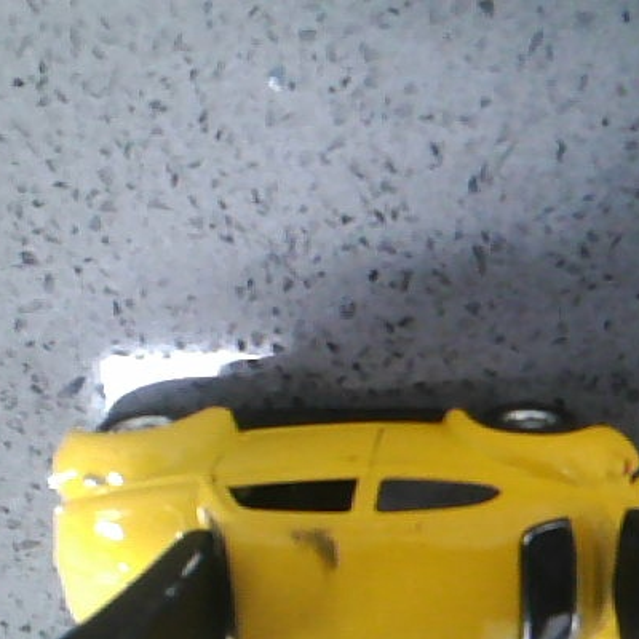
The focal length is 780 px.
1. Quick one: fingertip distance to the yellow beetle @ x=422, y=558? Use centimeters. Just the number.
1.0
